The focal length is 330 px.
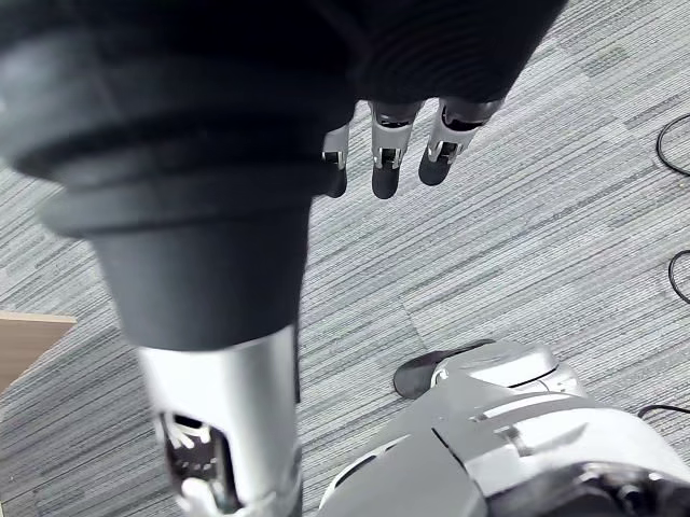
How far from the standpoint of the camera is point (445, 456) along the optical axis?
0.473 feet

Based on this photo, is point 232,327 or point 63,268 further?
point 63,268

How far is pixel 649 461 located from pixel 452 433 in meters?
0.073

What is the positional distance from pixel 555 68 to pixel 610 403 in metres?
0.601

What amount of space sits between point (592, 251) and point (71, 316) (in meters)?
1.147

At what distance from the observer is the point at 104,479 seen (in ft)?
2.351

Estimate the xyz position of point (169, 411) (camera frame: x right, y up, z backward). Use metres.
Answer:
(-0.027, -0.023, -0.053)

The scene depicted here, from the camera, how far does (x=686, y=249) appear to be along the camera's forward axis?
51.6 centimetres

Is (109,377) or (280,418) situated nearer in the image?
(280,418)

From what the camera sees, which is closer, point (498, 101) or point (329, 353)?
point (498, 101)

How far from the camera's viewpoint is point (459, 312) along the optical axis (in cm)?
58.6

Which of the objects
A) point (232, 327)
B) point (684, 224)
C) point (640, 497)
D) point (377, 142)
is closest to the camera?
point (232, 327)

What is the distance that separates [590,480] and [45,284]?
1.140m

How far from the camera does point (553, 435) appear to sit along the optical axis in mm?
133

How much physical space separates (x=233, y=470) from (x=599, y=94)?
802 millimetres

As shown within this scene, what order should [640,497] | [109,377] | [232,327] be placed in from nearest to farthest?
[232,327], [640,497], [109,377]

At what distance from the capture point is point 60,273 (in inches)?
33.44

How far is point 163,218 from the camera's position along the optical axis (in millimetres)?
43

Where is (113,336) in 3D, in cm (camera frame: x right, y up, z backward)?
(-53.2, -15.6, -77.5)

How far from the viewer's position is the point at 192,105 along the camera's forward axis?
0.039 meters

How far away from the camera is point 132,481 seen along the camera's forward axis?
69.8cm

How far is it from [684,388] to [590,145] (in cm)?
42.5

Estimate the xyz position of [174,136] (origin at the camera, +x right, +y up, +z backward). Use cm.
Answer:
(-2.0, 1.7, -4.1)
